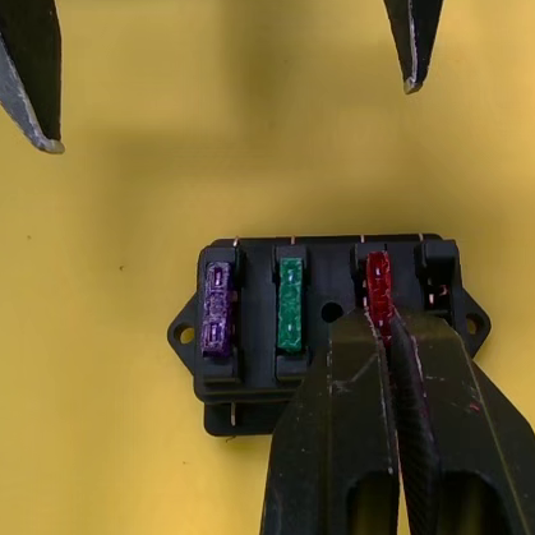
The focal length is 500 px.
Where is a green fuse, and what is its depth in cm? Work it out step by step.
Pixel: (290, 305)
Edge pixels: (289, 354), (291, 257)
Size in the image = sqrt((291 - 289)^2 + (354 - 257)^2) = 97 px
Actual size ≈ 2.4 cm
Distance = focal length * actual size / size in the image = 500 * 2.4 / 97 = 12.4 cm
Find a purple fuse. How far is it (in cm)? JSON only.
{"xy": [217, 308], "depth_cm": 11.7}
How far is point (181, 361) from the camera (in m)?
0.133
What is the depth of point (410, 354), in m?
0.075
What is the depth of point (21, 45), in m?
0.093
